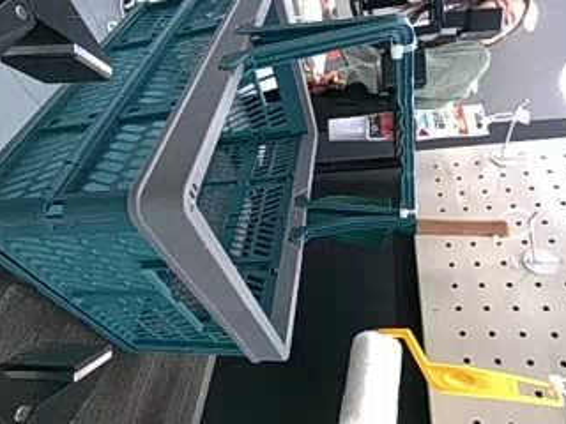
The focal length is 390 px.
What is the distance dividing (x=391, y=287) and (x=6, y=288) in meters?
0.402

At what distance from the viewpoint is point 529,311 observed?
399 mm

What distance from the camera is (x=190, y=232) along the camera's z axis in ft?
0.575

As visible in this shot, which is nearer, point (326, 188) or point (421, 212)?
point (421, 212)

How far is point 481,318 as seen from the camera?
0.408 metres

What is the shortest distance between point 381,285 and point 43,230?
15.76 inches

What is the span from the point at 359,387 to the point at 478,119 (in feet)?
1.237

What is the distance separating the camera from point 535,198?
1.601ft

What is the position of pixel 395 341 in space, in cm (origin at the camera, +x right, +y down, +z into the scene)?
(9.6, 11.2, 32.7)

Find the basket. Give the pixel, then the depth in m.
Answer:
(177, 166), 0.176 m

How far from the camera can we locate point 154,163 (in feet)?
0.593

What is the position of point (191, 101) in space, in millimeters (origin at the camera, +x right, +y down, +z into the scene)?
(-50, -61, 213)

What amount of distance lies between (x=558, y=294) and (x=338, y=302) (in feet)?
0.802

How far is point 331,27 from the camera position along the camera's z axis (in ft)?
0.805

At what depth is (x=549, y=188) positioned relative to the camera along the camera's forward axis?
1.616 ft

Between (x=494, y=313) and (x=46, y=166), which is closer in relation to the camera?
(x=46, y=166)

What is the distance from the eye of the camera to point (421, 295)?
44.4 centimetres
